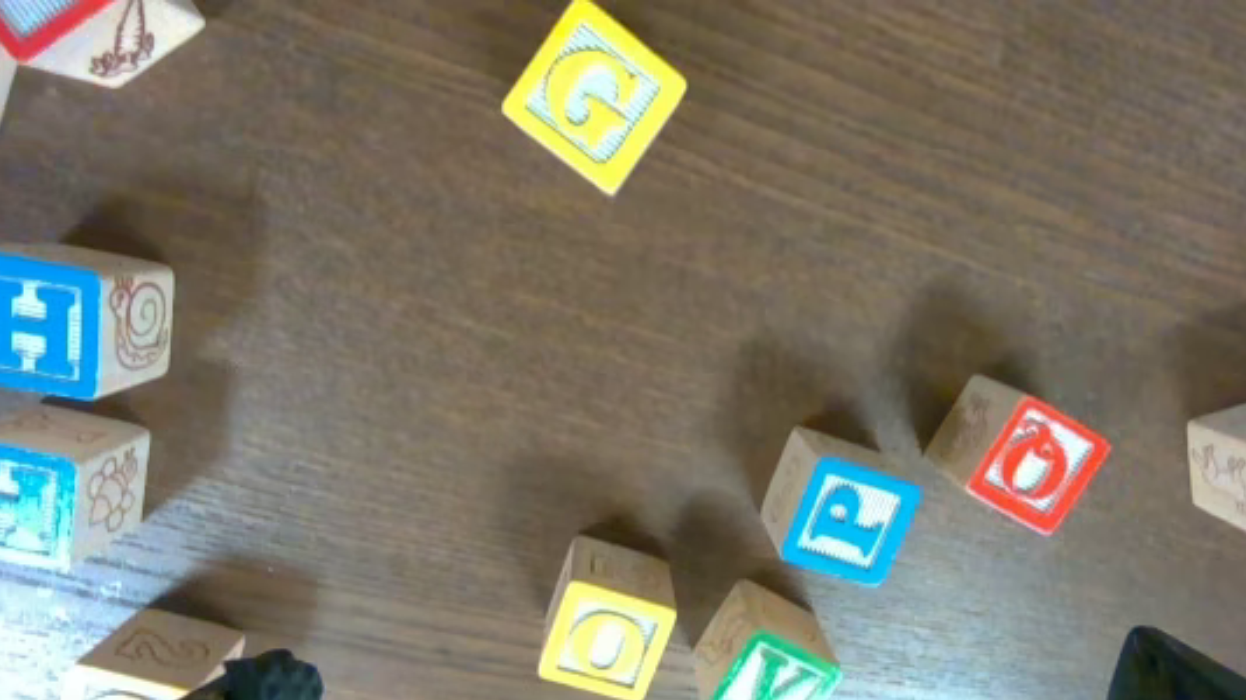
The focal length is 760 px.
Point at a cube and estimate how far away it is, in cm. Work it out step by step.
Pixel: (593, 96)
Opposite edges: (539, 54), (653, 137)
Size in the image = sqrt((653 - 539)^2 + (137 - 54)^2) = 141 px
True size ≈ 3.0 cm
Depth = focal length * true size / size in the image = 760 * 3.0 / 141 = 16.2 cm
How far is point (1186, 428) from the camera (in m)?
0.236
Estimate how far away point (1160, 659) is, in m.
0.082
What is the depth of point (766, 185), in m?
0.206
